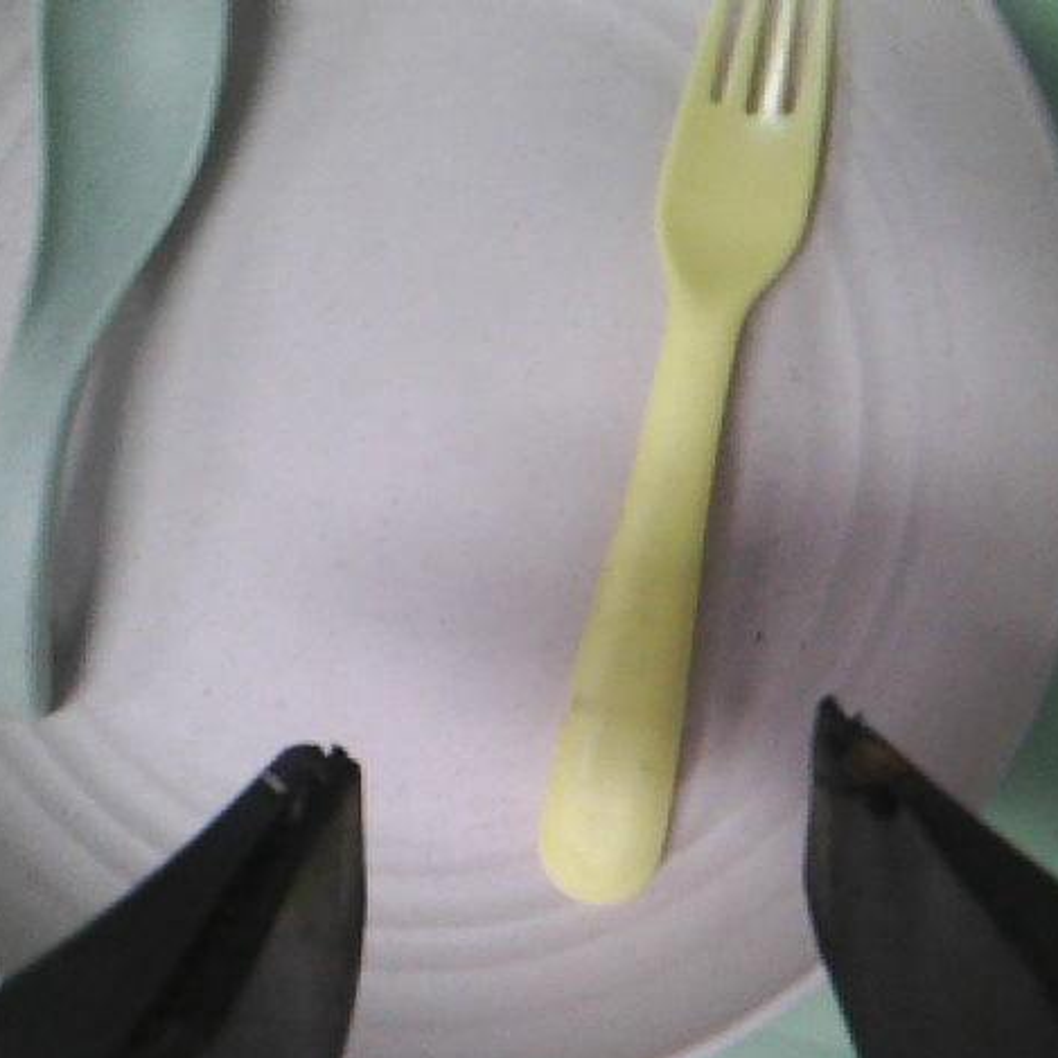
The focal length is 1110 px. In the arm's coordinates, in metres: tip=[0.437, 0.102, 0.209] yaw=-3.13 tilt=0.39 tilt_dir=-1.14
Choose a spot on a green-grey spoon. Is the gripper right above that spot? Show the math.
Green-grey spoon: pixel (129, 68)
Where the gripper would land: (655, 697)
Gap right in the picture ≈ -0.093 m
Gap up in the picture ≈ 0.115 m
Picture right, in the arm's axes = (cos(yaw), sin(yaw)) = (cos(-3.13), sin(-3.13)) = (-1.000, -0.012)
Picture up, in the arm's axes = (-sin(yaw), cos(yaw)) = (0.012, -1.000)
Move = gap right × picture right + gap up × picture up = -0.093 × (-1.000, -0.012) + 0.115 × (0.012, -1.000) = (0.094, -0.114) m
Target = tip + move = (0.437, 0.102) + (0.094, -0.114) = (0.531, -0.012) m
Distance to move = √(0.094² + (-0.114)²) = 0.148 m
Lined up (within 0.02 m)? 0.148 ≥ 0.02, so no
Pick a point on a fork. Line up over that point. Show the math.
Fork: pixel (747, 147)
Where the gripper would land: (655, 697)
Gap right in the picture ≈ 0.018 m
Gap up in the picture ≈ 0.093 m
Picture right, in the arm's axes = (cos(yaw), sin(yaw)) = (cos(-3.13), sin(-3.13)) = (-1.000, -0.012)
Picture up, in the arm's axes = (-sin(yaw), cos(yaw)) = (0.012, -1.000)
Move = gap right × picture right + gap up × picture up = 0.018 × (-1.000, -0.012) + 0.093 × (0.012, -1.000) = (-0.017, -0.093) m
Target = tip + move = (0.437, 0.102) + (-0.017, -0.093) = (0.420, 0.009) m
Distance to move = √((-0.017)² + (-0.093)²) = 0.095 m
Already lined up (within 0.02 m)? 0.095 ≥ 0.02, so no
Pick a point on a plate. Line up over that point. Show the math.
Plate: pixel (350, 456)
Where the gripper would land: (655, 697)
Gap right in the picture ≈ -0.055 m
Gap up in the picture ≈ 0.044 m
Picture right, in the arm's axes = (cos(yaw), sin(yaw)) = (cos(-3.13), sin(-3.13)) = (-1.000, -0.012)
Picture up, in the arm's axes = (-sin(yaw), cos(yaw)) = (0.012, -1.000)
Move = gap right × picture right + gap up × picture up = -0.055 × (-1.000, -0.012) + 0.044 × (0.012, -1.000) = (0.056, -0.043) m
Target = tip + move = (0.437, 0.102) + (0.056, -0.043) = (0.493, 0.059) m
Distance to move = √(0.056² + (-0.043)²) = 0.071 m
Already lined up (within 0.02 m)? 0.071 ≥ 0.02, so no
